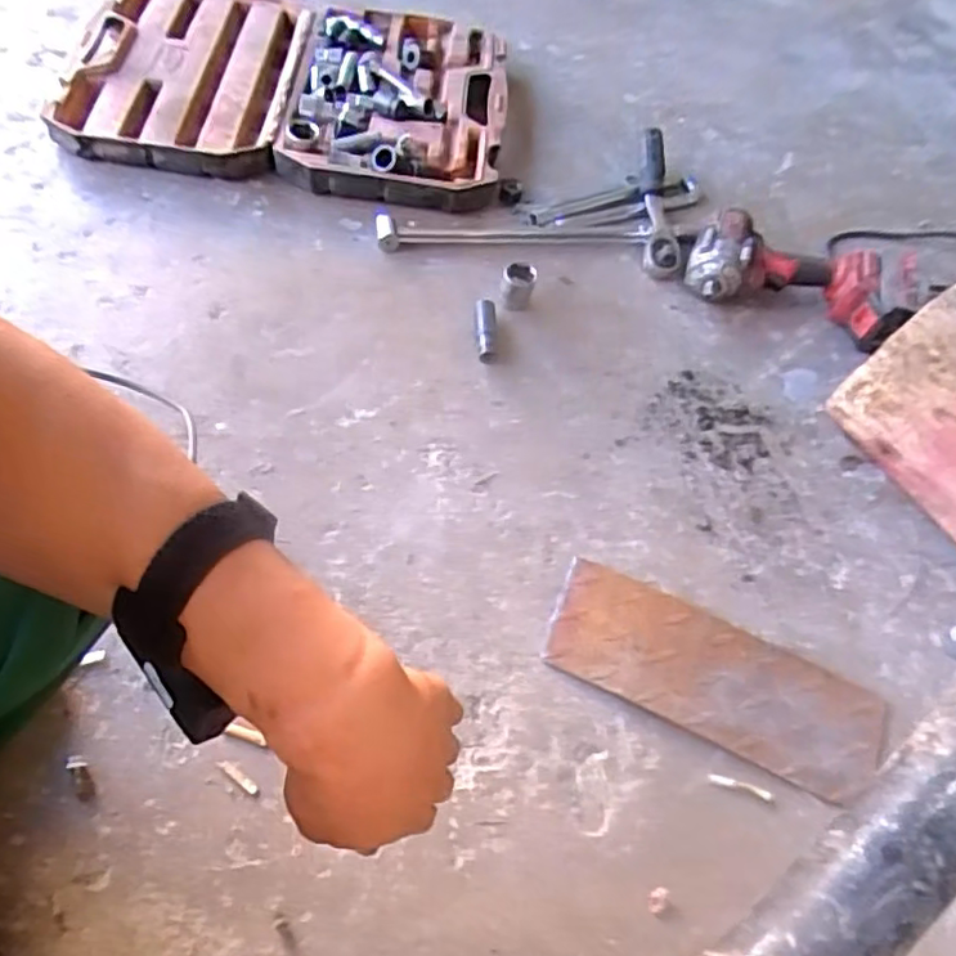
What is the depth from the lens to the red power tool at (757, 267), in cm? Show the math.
Edge pixels: (677, 239), (918, 304)
Physical size parallel to the image plane ~ 30.3 cm
Size in pixels = sqrt((918 - 677)**2 + (304 - 239)**2) = 250 px
Focal length ~ 770 px
Depth = focal length * physical size / size in pixels = 770 * 30.3 / 250 = 93.3 cm
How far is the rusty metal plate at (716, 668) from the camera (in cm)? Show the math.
Edge pixels: (558, 603), (881, 763)
Physical size parallel to the image plane ~ 33.0 cm
Size in pixels = sqrt((881 - 558)**2 + (763 - 603)**2) = 360 px
Depth = focal length * physical size / size in pixels = 770 * 33.0 / 360 = 70.6 cm
